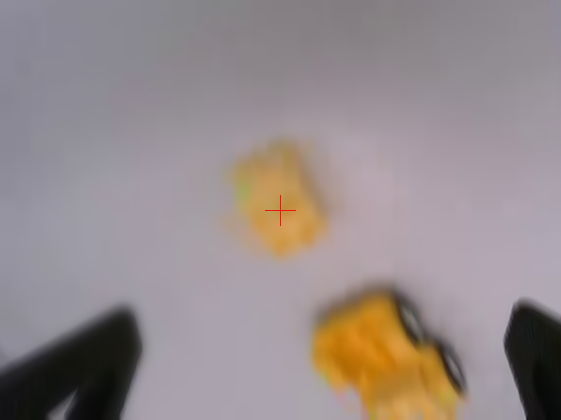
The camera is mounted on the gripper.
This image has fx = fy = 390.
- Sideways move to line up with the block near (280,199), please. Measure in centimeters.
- Looks like 2.0 centimetres to the left.
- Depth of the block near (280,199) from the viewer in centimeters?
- About 18.1 centimetres from the camera.
